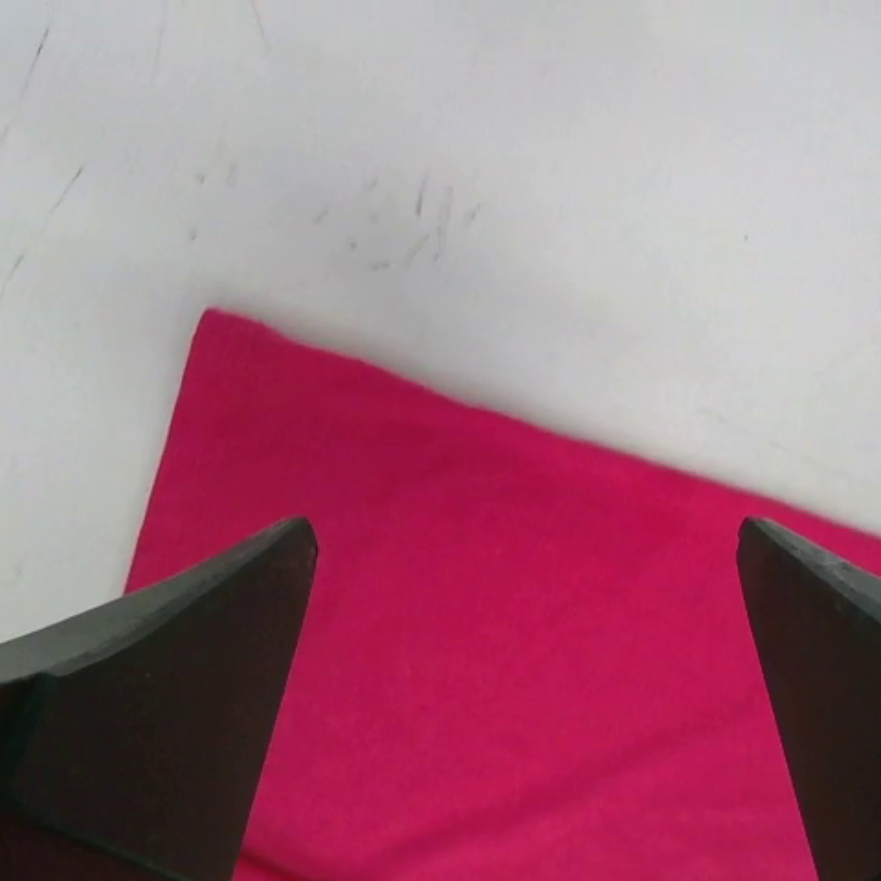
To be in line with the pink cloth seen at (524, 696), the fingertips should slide 0.001 meters right.
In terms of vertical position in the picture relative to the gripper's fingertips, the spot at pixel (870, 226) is further up.
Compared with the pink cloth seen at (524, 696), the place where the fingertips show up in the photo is higher.
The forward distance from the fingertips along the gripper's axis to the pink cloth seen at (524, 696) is 0.026 meters.
